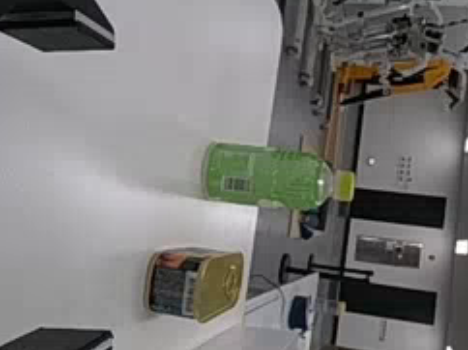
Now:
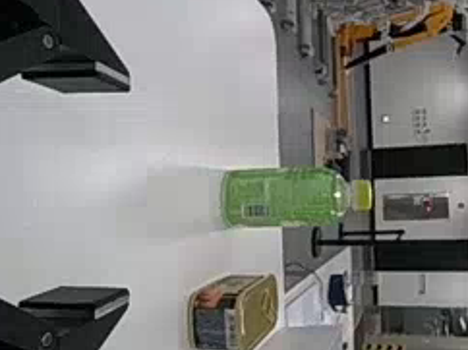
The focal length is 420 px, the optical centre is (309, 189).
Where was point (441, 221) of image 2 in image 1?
[411, 270]
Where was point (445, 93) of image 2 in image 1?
[432, 146]
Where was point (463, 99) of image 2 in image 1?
[448, 154]
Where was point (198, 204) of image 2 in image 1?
[179, 163]
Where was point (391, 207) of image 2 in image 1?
[363, 248]
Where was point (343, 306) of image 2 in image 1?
[302, 330]
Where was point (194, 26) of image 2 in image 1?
out of view
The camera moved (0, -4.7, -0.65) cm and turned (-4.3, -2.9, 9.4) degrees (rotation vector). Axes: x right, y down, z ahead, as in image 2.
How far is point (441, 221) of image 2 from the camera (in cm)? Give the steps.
In image 1: (411, 270)
Lens distortion: small
Corrected for the turn = (411, 270) rotated by (4.3, 2.9, -9.4) degrees = (442, 219)
Shift in y = 219 - 221 = -2 px, too small to triangulate
Depth ≈ 950.1 cm
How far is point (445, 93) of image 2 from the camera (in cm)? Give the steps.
In image 1: (432, 146)
Lens distortion: small
Corrected for the turn = (432, 146) rotated by (4.3, 2.9, -9.4) degrees = (445, 91)
Shift in y = 91 - 93 = -2 px, too small to triangulate
Depth ≈ 922.0 cm
